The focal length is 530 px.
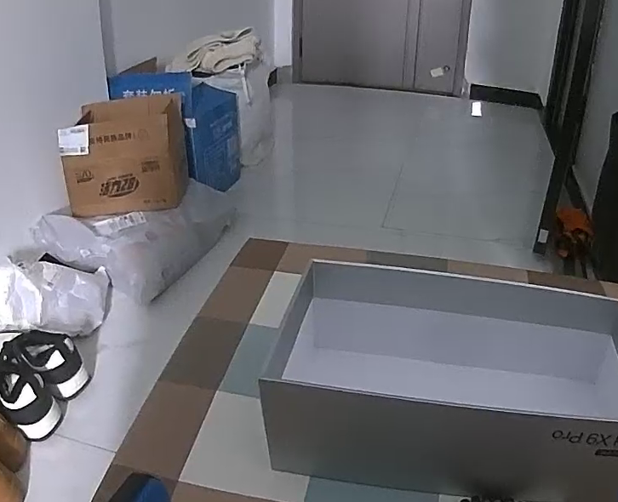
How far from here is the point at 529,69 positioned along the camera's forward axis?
7.394 feet

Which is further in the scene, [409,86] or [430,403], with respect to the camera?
[409,86]

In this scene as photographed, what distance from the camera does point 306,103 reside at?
228.5 centimetres

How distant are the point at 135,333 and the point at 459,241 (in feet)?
2.557

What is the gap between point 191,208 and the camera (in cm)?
118.7

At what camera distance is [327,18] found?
7.904 ft

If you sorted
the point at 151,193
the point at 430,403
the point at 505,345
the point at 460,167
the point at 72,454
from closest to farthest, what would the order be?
the point at 430,403
the point at 505,345
the point at 72,454
the point at 151,193
the point at 460,167

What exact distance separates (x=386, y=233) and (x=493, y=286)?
103.0 cm

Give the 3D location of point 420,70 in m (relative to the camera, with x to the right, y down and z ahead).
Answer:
(0.512, -0.894, 2.417)

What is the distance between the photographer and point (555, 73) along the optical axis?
2047mm

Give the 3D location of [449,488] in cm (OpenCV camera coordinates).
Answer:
(6.4, 10.9, 21.8)

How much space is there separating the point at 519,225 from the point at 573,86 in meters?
0.474

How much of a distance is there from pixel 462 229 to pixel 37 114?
1.067 m

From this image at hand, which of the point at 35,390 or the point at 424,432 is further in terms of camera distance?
the point at 35,390

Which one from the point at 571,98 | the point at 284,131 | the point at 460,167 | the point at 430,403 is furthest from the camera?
the point at 284,131

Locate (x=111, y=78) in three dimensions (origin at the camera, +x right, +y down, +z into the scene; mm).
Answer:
(-528, -466, 1276)

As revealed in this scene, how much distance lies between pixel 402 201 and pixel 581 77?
0.635 metres

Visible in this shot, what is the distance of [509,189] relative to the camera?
1.526 meters

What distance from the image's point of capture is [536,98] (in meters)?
2.302

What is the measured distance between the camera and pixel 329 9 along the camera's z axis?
7.823ft

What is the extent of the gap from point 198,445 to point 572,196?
4.337 ft

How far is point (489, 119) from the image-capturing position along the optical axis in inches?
85.05
